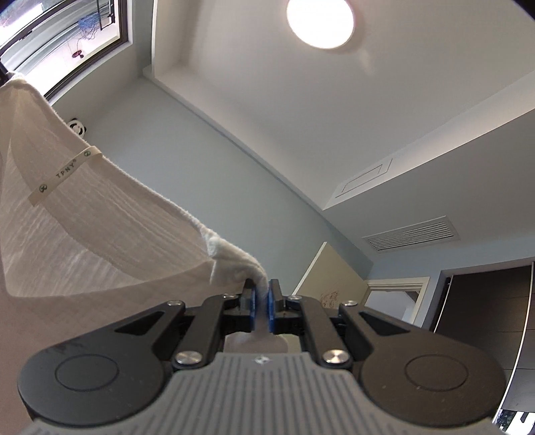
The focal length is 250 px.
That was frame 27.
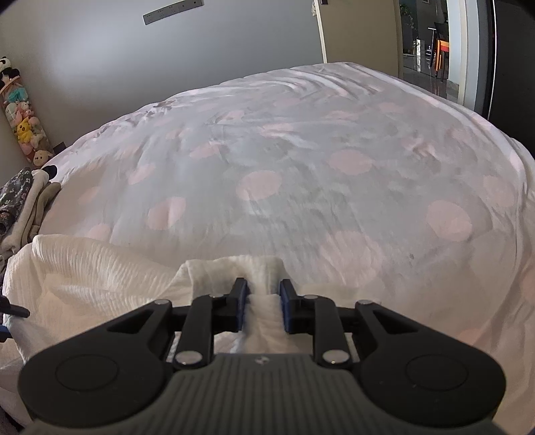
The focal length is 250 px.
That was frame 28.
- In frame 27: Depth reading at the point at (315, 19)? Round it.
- 1.2 m
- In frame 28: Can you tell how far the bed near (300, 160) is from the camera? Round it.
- 0.4 m
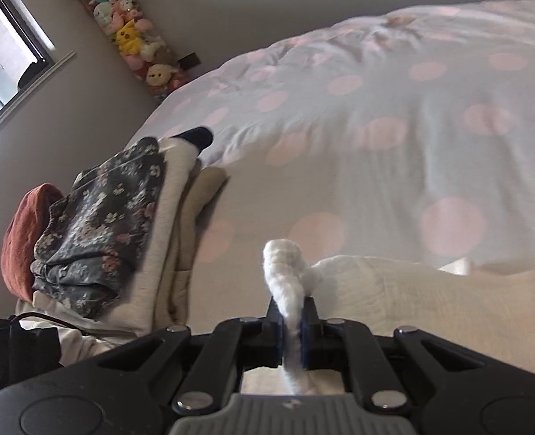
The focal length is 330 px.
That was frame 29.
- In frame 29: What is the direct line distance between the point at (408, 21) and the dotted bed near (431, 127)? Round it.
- 0.5 m
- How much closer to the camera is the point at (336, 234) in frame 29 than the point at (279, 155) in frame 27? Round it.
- 2.1 m
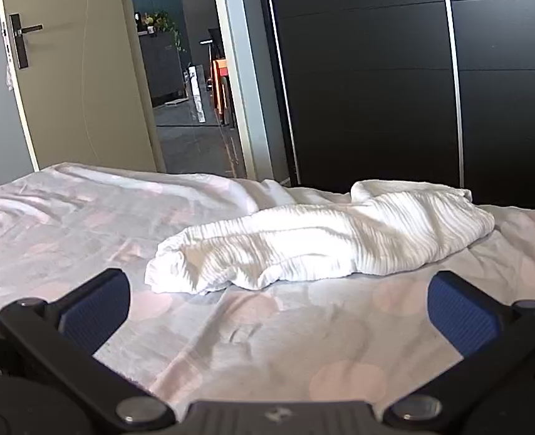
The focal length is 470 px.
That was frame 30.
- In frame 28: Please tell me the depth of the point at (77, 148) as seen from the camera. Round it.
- 0.9 m
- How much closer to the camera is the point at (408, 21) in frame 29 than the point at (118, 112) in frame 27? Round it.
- 1.4 m
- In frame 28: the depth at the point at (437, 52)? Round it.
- 2.0 m
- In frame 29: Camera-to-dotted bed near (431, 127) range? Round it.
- 0.4 m
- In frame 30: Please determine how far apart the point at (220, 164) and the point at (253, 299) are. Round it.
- 2.7 m
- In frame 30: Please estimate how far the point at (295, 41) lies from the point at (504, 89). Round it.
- 0.9 m
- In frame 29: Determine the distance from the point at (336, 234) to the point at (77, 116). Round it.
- 1.7 m
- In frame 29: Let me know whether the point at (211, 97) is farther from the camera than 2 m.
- No
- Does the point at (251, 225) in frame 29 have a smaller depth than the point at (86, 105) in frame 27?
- Yes
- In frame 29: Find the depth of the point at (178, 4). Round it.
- 1.6 m
